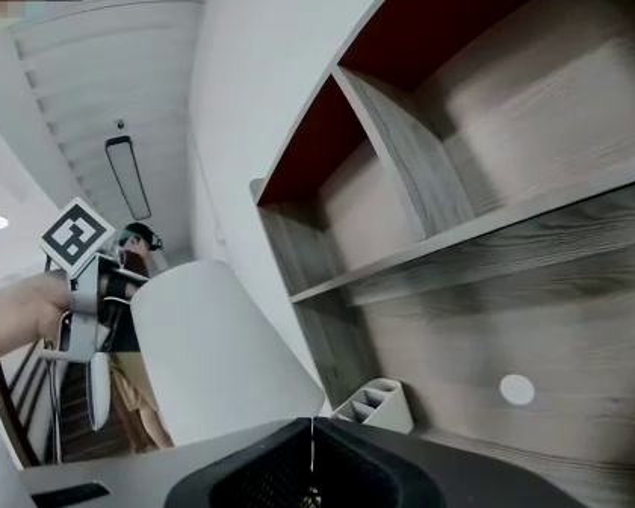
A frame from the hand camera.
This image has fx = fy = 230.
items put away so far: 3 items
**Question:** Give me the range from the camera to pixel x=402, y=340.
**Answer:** Approximately 379 mm.

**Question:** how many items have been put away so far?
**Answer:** 3 items

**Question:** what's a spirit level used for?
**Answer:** it's used to check whether a surface is perfectly horizontal or vertical.

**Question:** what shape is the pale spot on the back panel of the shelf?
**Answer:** round, like a disc

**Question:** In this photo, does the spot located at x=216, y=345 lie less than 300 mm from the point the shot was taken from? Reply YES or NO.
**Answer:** YES.

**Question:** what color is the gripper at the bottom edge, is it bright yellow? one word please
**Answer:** black

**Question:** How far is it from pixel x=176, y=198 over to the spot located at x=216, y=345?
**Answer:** Approximately 3119 mm.

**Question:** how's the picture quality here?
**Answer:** it's a bit soft and washed out, with wide-angle distortion.

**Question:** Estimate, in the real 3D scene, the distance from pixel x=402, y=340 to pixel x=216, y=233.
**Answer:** Approximately 1510 mm.

